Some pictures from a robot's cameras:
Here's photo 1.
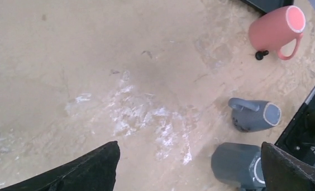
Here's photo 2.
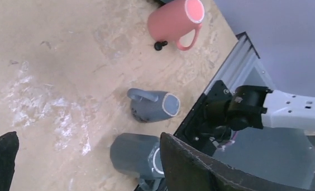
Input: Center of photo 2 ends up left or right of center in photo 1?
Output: right
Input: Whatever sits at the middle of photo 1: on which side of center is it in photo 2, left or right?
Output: left
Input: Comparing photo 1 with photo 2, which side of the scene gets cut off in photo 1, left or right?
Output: right
